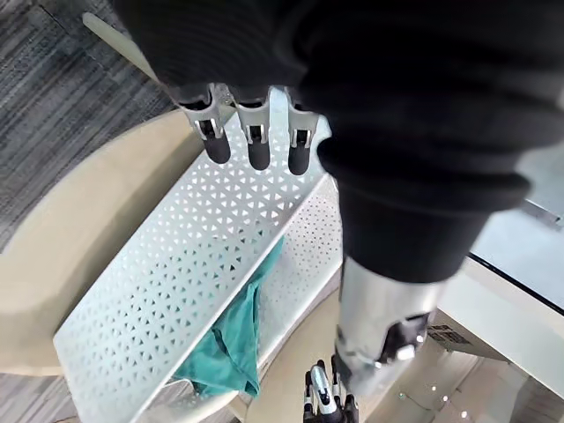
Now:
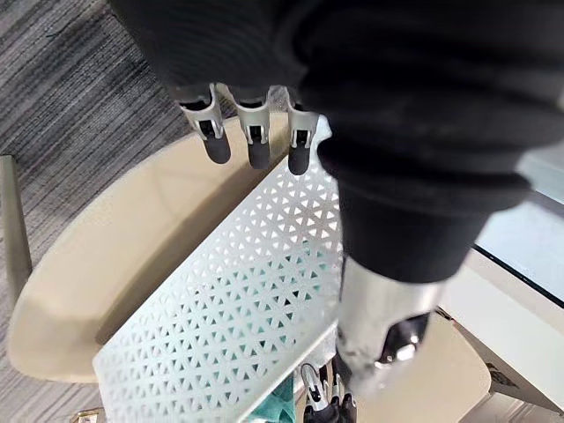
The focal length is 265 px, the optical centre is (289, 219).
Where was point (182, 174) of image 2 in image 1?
[130, 165]
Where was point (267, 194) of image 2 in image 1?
[214, 178]
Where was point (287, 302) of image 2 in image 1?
[236, 267]
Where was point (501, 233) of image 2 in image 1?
hidden
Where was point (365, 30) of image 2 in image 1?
on the gripper
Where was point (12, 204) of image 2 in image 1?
out of view
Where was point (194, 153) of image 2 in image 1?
[139, 145]
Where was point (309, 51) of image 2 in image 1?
on the gripper
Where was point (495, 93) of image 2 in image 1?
on the gripper
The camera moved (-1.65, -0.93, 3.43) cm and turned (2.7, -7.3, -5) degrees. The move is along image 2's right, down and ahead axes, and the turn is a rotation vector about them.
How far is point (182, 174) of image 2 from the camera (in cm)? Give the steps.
Match in image 1: (130, 165)
Lens distortion: small
Corrected for the turn = (130, 165) rotated by (-2.7, 7.3, 5) degrees = (178, 170)
Parallax in x = 178 - 182 = -4 px, too small to triangulate
Depth by eye ≈ 20.2 cm
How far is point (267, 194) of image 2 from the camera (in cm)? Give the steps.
Match in image 1: (214, 178)
Lens distortion: small
Corrected for the turn = (214, 178) rotated by (-2.7, 7.3, 5) degrees = (253, 187)
Parallax in x = 253 - 267 = -14 px
Pixels from centre = 253 - 289 = -36 px
Depth = (focal length · move right - pixels from centre · move ahead) / parallax = (265 · (-1.65) - (-36) · 3.43) / (-14) = (-437.25 - (-123.48)) / (-14) = -313.77 / (-14) = 22.4 cm
